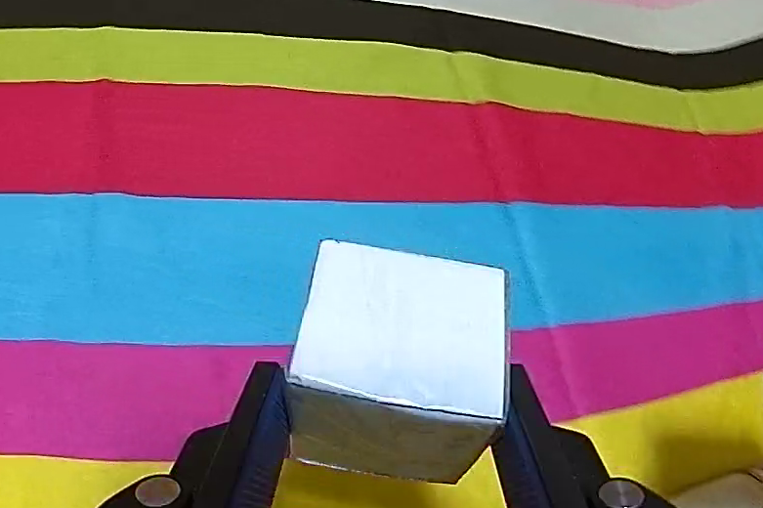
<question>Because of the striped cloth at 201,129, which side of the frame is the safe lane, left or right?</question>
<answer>right</answer>
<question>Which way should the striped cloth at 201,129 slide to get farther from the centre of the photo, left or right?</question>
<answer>left</answer>
